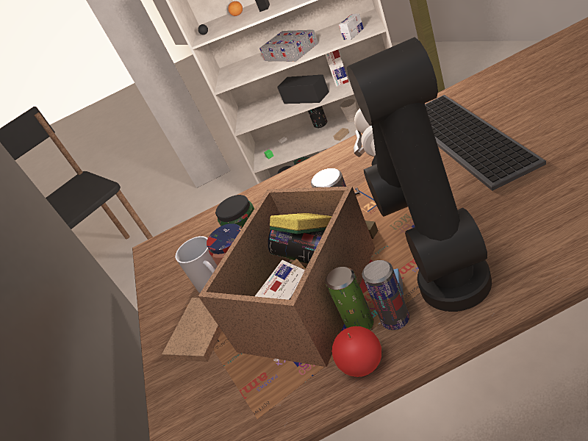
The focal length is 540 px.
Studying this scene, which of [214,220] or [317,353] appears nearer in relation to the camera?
[317,353]

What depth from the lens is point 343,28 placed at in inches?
88.17

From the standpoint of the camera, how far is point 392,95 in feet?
2.539

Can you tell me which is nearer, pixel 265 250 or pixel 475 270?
pixel 475 270

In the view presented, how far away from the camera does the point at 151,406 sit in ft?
3.388

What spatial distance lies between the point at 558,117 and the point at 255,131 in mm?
1759

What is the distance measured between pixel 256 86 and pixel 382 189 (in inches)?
71.25

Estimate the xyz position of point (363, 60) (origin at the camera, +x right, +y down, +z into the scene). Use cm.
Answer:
(10.3, -23.7, 79.3)

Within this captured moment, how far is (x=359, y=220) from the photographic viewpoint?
1.075m

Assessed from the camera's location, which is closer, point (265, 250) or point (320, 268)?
point (320, 268)

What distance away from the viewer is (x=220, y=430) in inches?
36.78

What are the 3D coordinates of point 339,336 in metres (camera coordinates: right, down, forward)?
(0.077, 0.196, 0.900)

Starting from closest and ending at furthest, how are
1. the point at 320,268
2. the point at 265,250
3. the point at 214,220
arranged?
the point at 320,268 → the point at 265,250 → the point at 214,220

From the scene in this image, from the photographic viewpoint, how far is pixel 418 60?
0.764 m

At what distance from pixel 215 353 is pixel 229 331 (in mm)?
100

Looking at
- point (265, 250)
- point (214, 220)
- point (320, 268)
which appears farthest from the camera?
point (214, 220)

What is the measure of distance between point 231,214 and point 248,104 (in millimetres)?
1580

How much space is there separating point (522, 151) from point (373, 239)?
0.385 meters

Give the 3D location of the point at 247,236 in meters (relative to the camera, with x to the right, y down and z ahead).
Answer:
(-0.093, 0.032, 1.067)

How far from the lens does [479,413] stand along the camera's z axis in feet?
5.075

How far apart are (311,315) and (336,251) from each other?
140 millimetres

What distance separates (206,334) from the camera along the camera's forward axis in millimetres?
1099

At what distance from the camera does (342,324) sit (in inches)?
39.66
